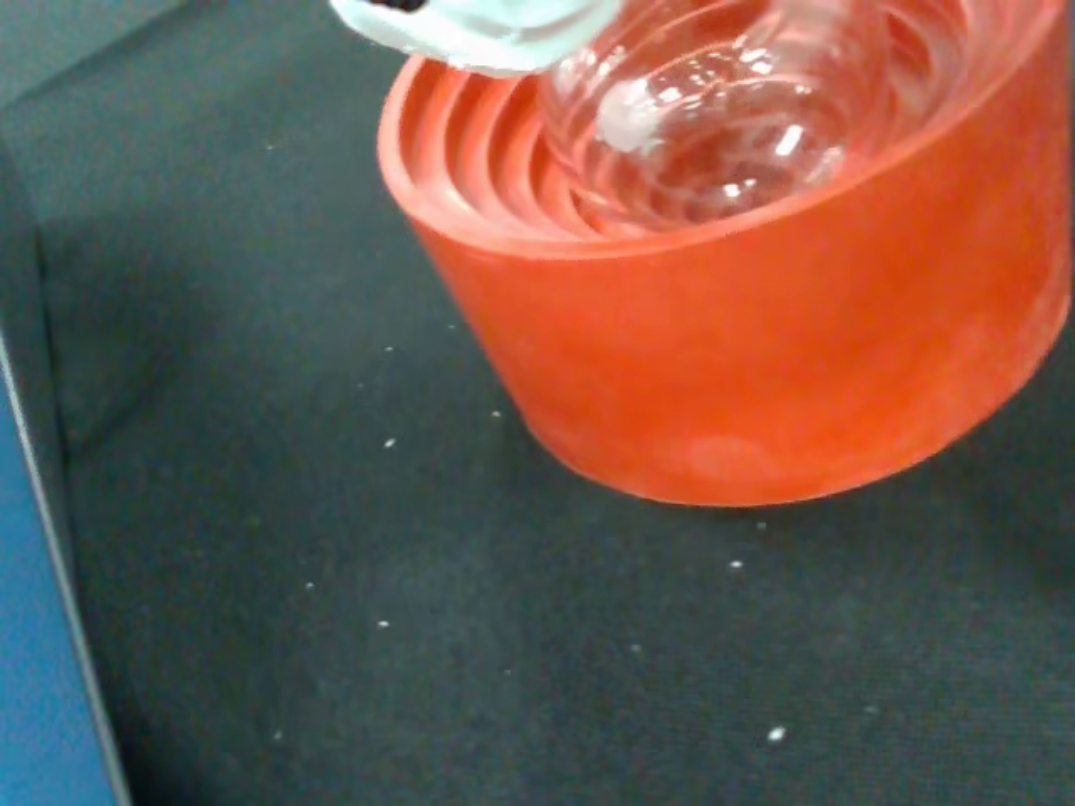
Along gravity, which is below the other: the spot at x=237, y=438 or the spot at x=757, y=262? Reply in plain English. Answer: The spot at x=237, y=438 is lower.
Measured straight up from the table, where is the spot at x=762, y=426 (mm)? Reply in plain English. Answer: Its height is 17mm.
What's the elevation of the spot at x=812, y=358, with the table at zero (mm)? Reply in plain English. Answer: Its height is 27mm.
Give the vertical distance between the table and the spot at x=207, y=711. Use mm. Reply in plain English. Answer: It's 0mm up.
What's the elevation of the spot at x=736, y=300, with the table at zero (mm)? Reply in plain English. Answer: Its height is 39mm.
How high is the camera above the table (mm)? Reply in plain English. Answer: The camera is at 120mm.
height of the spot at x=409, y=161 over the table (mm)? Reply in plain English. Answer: Its height is 46mm.
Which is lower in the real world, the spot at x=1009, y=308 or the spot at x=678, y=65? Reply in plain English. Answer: It's the spot at x=1009, y=308.
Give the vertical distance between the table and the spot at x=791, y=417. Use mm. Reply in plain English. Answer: It's 18mm up.
